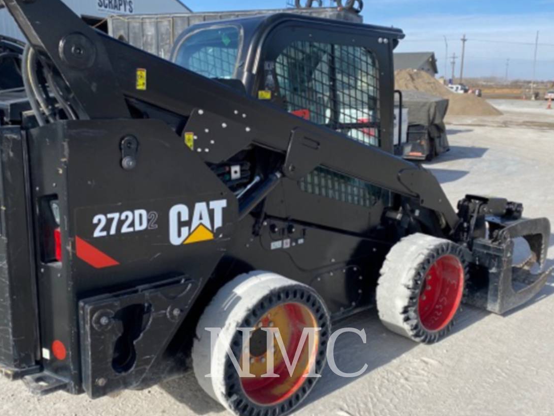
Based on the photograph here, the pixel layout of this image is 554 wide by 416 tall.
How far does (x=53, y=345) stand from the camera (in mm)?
2787

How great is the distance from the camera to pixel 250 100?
10.3 feet

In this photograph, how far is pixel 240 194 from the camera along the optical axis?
335 cm

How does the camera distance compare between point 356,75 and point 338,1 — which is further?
point 338,1

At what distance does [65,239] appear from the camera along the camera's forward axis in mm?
2553

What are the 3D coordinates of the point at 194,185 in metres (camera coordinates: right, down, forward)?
(-0.40, -0.11, 2.91)

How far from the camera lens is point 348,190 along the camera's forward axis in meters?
4.11

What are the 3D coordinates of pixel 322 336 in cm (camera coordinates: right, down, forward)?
(26, 73, 344)

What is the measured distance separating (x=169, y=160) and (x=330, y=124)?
1.54 meters

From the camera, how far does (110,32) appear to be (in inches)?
551

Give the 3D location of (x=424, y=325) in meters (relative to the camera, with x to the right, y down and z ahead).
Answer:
(1.07, 0.85, 4.38)

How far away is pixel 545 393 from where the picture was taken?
11.9 feet

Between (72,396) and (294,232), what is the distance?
1.61 metres

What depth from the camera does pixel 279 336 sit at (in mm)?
3447

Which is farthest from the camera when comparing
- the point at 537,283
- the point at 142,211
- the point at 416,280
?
the point at 537,283

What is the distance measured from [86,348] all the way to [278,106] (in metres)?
1.75

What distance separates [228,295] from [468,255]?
218 centimetres

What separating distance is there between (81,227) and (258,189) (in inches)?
43.4

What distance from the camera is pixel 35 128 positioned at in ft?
8.53

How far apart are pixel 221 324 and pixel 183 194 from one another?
0.67 meters

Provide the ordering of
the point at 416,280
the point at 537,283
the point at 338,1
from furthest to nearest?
the point at 338,1 > the point at 537,283 > the point at 416,280

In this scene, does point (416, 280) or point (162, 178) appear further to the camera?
point (416, 280)

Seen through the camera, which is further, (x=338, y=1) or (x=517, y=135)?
(x=517, y=135)
